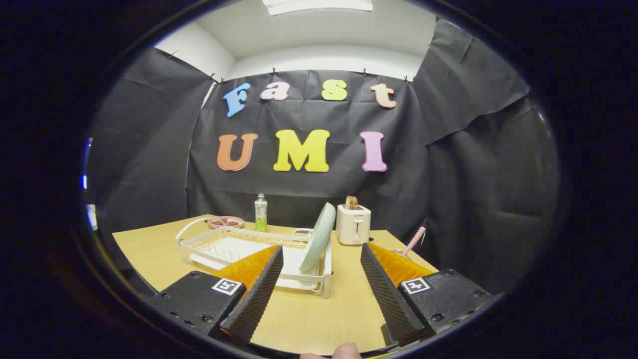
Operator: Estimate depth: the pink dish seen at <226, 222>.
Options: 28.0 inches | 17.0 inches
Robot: 28.0 inches
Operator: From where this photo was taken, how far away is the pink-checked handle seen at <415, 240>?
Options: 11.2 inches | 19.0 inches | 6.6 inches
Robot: 11.2 inches
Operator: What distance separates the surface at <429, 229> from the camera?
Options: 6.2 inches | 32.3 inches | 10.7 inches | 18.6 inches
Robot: 32.3 inches
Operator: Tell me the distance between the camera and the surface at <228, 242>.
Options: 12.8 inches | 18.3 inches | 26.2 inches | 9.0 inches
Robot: 18.3 inches
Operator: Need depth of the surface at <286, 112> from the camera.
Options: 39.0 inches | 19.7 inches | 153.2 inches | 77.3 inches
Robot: 39.0 inches
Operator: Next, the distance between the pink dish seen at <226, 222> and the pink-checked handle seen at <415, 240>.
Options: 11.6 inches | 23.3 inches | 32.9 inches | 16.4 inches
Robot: 32.9 inches
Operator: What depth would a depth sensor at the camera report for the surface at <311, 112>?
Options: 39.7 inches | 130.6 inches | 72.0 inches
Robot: 39.7 inches
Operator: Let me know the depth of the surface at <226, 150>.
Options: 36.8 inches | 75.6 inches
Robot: 36.8 inches
